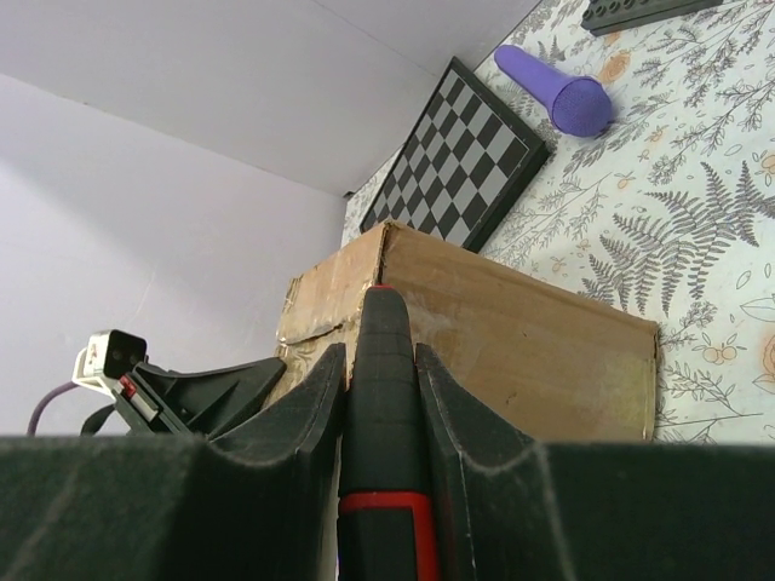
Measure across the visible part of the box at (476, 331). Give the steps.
Actual span ≈ 26.2 cm
Edge pixels: (285, 305), (657, 356)
Apparent span = √((657 - 285)² + (356 - 305)²) = 375 px
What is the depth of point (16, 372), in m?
0.695
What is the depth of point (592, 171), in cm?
41.9
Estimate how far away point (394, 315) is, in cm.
14.4
